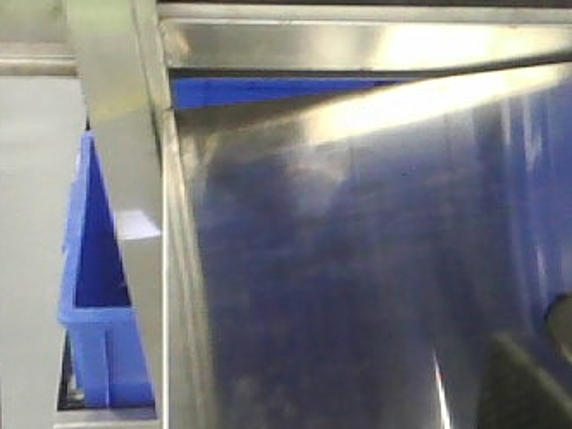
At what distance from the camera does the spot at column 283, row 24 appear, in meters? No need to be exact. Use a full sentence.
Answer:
Looking through the camera, the spot at column 283, row 24 is about 0.62 meters away.
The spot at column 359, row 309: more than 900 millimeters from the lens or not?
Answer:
no
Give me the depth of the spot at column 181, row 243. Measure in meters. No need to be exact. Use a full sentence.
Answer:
The range from the camera to the spot at column 181, row 243 is 0.53 meters.
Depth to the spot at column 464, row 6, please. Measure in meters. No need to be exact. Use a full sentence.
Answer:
The spot at column 464, row 6 is at a depth of 0.68 meters.
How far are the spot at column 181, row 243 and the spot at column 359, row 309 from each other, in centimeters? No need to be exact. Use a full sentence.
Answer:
distance from the spot at column 181, row 243 to the spot at column 359, row 309 is roughly 12 centimeters
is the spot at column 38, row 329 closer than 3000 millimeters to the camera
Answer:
yes
